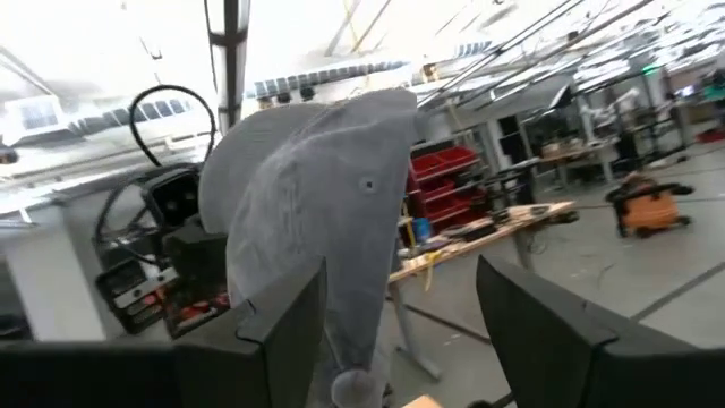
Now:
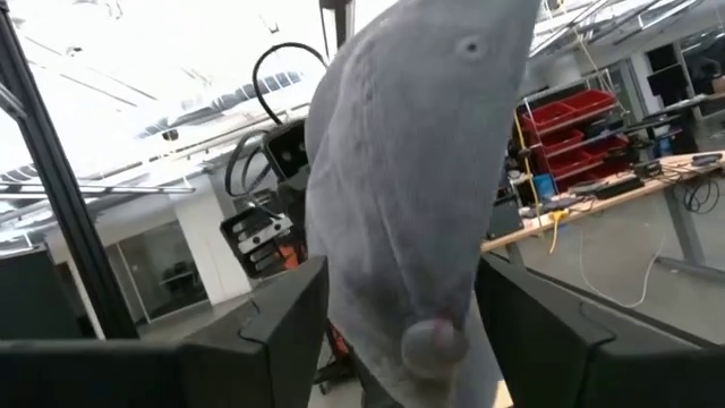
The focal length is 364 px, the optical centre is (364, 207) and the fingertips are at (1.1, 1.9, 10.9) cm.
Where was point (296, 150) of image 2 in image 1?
[182, 198]
